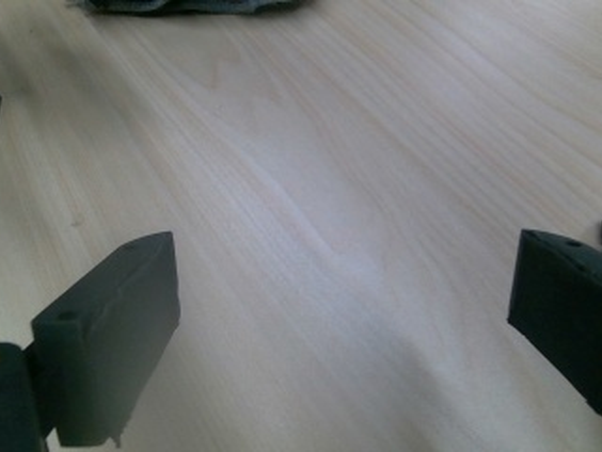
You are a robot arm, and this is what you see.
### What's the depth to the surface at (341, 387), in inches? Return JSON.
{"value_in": 5.6}

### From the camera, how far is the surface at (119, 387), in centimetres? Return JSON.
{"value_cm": 7.1}

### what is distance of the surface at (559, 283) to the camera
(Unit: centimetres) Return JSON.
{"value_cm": 8.2}

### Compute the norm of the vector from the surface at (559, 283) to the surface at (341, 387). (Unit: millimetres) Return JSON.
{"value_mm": 83}

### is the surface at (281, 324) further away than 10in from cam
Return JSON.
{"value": false}

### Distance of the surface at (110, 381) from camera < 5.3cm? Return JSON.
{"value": false}

